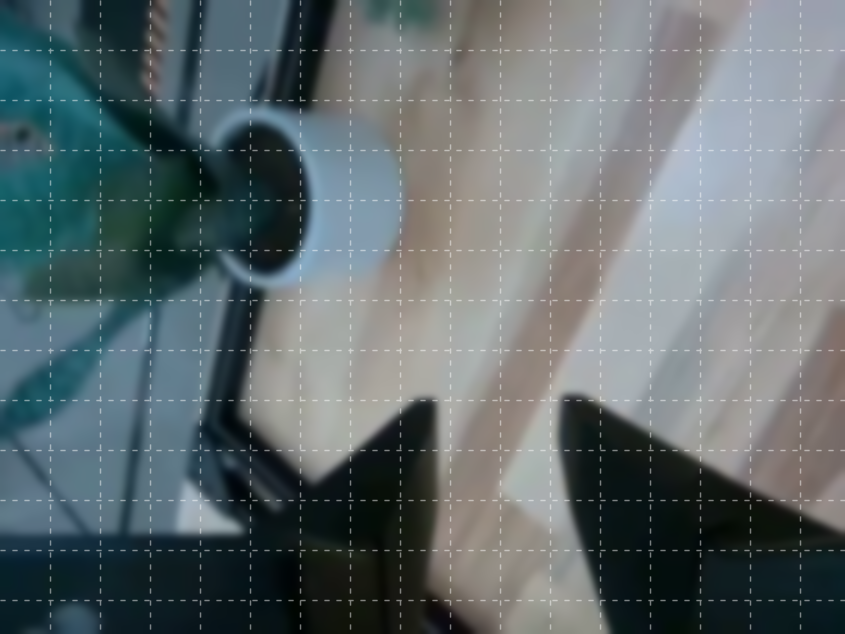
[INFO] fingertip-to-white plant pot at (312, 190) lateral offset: 0.078m left
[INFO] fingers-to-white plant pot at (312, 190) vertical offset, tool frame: 0.019m up
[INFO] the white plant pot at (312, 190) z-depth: 0.292m
